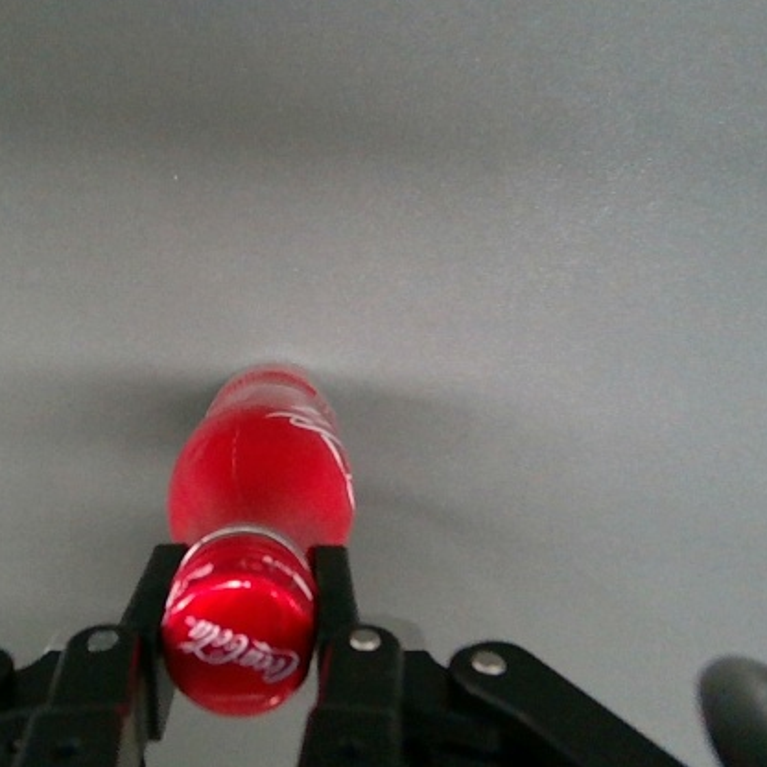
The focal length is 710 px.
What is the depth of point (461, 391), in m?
0.29
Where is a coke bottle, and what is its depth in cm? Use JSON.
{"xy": [260, 469], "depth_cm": 16.6}
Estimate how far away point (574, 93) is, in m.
0.28
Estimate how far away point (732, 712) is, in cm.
29.0
